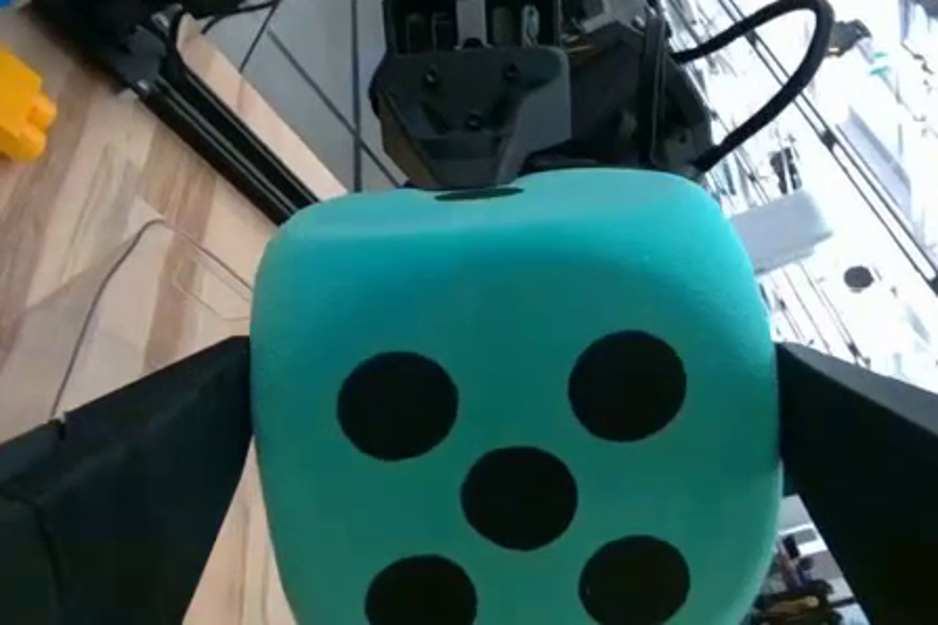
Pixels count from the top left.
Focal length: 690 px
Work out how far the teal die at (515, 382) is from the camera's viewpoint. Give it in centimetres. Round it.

Roughly 10 centimetres

